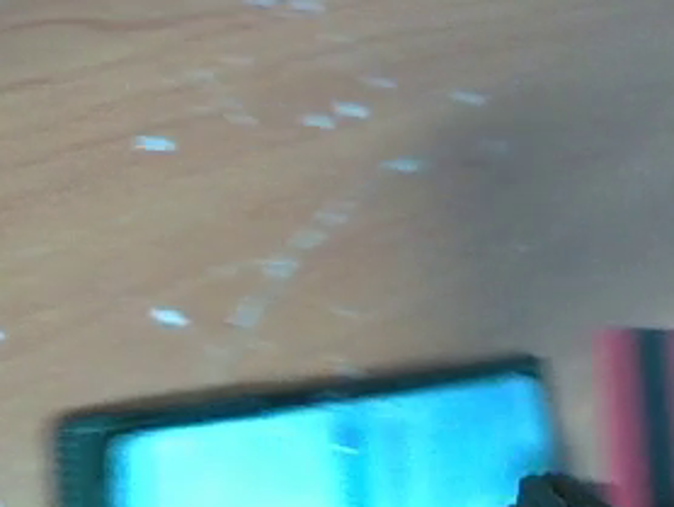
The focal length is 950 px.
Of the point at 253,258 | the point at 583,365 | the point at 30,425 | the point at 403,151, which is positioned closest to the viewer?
the point at 30,425

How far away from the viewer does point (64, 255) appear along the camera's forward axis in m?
0.236

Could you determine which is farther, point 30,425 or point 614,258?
point 614,258

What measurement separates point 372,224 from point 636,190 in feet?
0.361

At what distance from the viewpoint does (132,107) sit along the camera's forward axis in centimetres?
24.8

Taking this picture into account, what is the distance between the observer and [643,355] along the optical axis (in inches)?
8.84

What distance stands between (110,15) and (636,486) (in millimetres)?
174

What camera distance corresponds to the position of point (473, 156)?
0.306 metres

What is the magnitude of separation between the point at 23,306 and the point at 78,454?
39 mm

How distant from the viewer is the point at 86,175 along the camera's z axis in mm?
240

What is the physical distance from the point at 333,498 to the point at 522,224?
11.0 cm

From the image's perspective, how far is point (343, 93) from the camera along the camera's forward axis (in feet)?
0.930

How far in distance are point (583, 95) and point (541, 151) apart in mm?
29

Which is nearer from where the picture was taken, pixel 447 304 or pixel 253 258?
pixel 253 258

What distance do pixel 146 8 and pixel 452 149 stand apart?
0.106 meters

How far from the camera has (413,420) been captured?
0.914 feet

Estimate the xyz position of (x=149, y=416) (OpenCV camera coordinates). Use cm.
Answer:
(-4.9, 4.2, 24.4)

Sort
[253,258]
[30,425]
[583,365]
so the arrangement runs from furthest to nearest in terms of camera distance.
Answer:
[583,365]
[253,258]
[30,425]

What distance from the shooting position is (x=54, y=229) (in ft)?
0.772

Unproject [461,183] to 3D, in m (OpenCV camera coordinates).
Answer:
(0.039, -0.022, 0.303)

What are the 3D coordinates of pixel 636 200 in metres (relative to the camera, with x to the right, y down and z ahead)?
(0.103, -0.019, 0.341)

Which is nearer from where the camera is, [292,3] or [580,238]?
[292,3]

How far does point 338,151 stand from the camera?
0.920 feet
